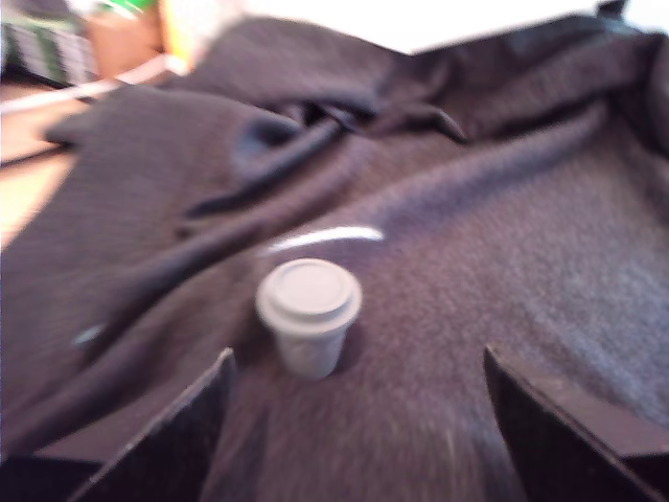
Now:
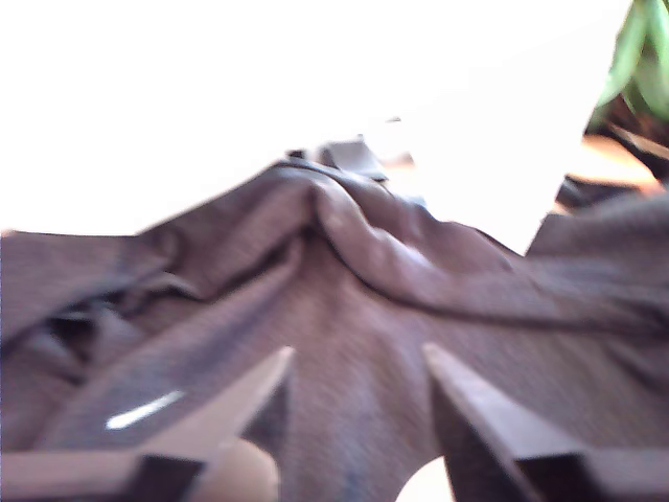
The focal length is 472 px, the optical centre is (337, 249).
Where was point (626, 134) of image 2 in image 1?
out of view
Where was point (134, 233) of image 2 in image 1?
[410, 52]
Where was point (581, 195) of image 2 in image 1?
out of view
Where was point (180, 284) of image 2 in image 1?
[446, 117]
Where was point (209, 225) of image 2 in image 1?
[497, 61]
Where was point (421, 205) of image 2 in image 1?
out of view
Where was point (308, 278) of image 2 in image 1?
[608, 153]
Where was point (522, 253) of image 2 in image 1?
out of view
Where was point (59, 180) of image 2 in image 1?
out of view
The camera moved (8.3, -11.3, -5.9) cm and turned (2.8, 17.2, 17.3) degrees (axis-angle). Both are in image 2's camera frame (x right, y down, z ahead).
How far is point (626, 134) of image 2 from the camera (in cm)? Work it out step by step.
Match in image 1: out of view, so can't triangulate
Depth ≈ 66.6 cm
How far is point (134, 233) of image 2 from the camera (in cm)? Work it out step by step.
Match in image 1: (410, 52)
Lens distortion: small
Corrected for the turn = (410, 52) rotated by (-2.8, -17.2, -17.3) degrees = (211, 84)
Disparity in y = 84 − 233 = -149 px
Pixels from centre = 84 − 249 = -165 px
Depth = (focal length × move down − pixels from centre × move ahead) / disparity = (472 × (-11.3) − (-165) × (-5.9)) / (-149) = (-5333.6 − 973.5) / (-149) = -6307.1 / (-149) = 42.3 cm
